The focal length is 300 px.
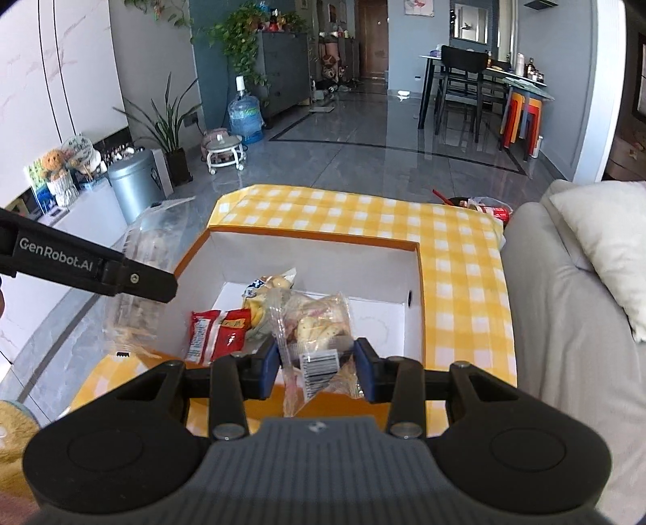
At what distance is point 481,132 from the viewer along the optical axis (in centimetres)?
253.4

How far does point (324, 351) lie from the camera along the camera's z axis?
136mm

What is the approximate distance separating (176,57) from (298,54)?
1.653 m

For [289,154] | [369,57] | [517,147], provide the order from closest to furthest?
[289,154], [517,147], [369,57]

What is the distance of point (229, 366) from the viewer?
0.089 metres

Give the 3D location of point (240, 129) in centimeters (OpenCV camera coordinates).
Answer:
(-62.4, -113.9, 216.0)

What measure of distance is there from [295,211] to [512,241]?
59.4 cm

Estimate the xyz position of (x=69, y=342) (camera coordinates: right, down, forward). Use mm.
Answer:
(-971, 271, 855)

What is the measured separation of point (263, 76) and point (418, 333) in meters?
2.684

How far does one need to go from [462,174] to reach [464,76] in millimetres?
1534

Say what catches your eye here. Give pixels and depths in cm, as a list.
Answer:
- red packet [216, 333]: 34.9 cm

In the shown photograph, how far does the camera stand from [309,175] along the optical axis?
1748mm

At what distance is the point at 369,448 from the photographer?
51mm

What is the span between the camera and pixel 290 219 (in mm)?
618

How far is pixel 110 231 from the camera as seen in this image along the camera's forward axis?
1.286m

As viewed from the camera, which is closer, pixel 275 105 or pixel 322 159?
pixel 322 159

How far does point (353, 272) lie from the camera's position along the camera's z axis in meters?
0.409

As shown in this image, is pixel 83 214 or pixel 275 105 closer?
pixel 83 214
